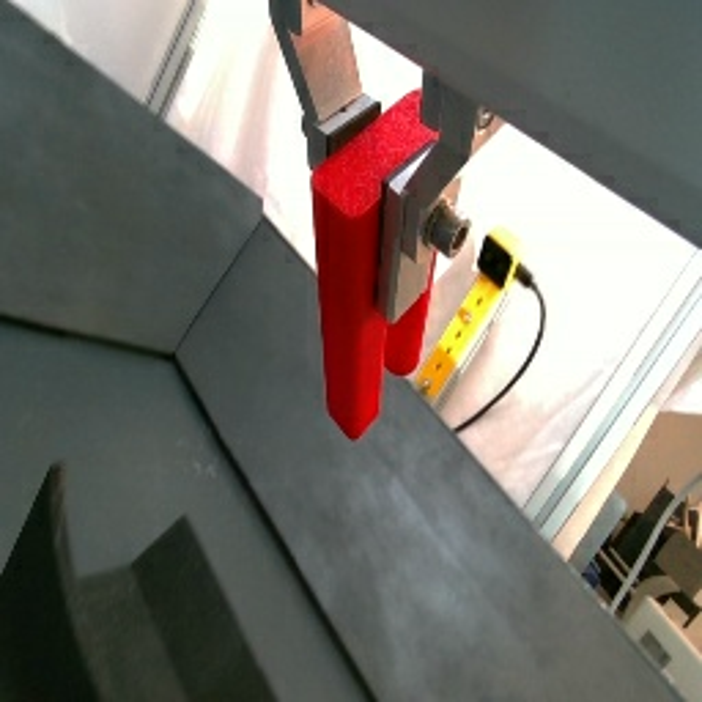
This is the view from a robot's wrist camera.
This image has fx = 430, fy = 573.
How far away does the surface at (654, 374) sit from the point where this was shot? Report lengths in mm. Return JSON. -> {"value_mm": 452}
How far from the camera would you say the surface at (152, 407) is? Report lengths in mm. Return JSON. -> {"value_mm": 418}
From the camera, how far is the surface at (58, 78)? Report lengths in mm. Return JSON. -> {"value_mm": 396}
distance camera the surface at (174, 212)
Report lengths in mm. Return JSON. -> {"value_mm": 501}
